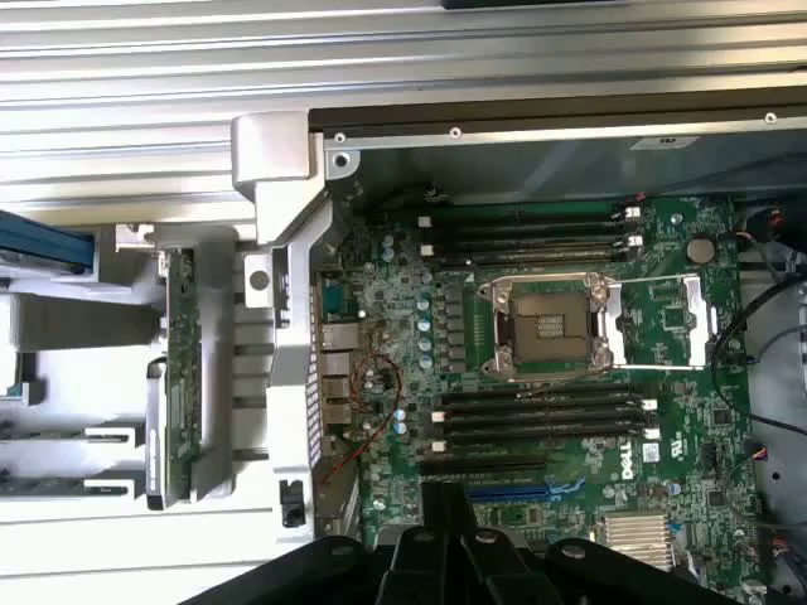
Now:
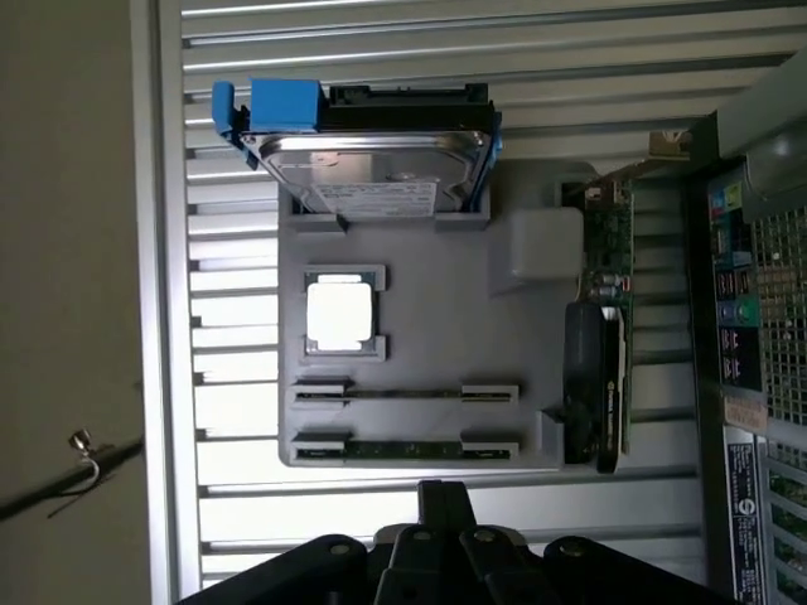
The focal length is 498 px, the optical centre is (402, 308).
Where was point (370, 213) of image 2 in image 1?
out of view
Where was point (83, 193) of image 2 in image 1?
out of view
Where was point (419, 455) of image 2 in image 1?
[48, 491]
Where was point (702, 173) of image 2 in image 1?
hidden
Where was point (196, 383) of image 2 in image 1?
out of view
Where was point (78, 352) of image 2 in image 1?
out of view
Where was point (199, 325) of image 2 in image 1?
out of view
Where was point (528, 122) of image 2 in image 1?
[180, 189]
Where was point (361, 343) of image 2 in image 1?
[7, 390]
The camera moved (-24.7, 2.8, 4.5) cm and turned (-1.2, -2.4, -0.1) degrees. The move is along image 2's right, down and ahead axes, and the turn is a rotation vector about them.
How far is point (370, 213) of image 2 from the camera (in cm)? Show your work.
In image 1: out of view, so can't triangulate
Depth ≈ 30.8 cm
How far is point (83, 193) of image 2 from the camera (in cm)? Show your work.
In image 1: out of view, so can't triangulate
Depth ≈ 124.3 cm
